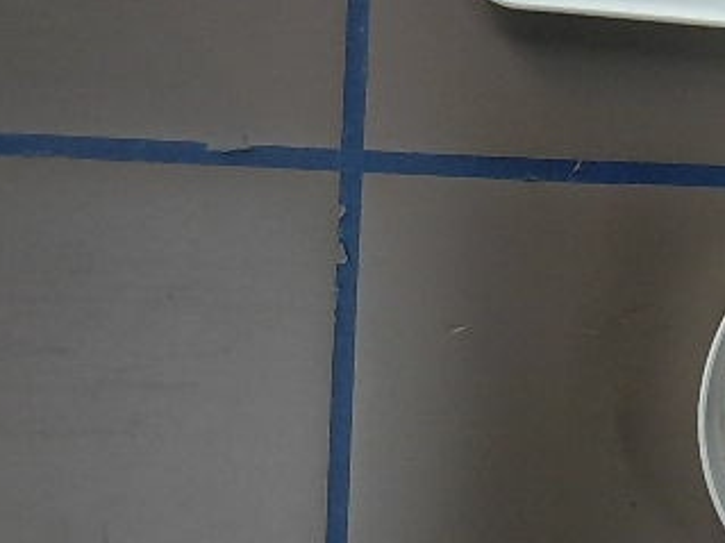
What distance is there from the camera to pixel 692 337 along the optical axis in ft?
1.538

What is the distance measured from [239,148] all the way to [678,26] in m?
0.204

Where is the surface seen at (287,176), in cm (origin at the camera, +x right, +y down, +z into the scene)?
(-3.3, -4.3, 48.3)

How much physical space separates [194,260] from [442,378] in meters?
0.125

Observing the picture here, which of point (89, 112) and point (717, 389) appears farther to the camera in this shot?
point (89, 112)

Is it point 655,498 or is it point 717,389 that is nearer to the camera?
point 717,389

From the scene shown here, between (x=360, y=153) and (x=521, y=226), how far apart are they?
8.0 cm

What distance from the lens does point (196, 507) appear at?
1.633 ft

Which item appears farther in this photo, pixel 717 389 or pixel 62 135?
pixel 62 135

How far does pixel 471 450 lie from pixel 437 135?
146 mm

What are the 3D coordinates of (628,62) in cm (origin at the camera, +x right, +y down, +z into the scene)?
(11.9, -9.4, 46.4)

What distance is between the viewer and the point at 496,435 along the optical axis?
0.481m

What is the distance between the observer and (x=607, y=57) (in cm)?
46.5

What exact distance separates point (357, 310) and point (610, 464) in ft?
0.450

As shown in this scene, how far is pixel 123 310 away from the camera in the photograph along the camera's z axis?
495 mm

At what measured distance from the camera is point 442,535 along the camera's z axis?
48.7 centimetres

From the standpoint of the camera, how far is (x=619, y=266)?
470 millimetres

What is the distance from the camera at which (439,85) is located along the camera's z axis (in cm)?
47.3

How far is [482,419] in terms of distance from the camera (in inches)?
18.96

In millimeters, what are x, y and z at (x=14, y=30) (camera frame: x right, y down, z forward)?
(-153, -107, 491)

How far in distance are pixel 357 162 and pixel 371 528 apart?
6.68 inches
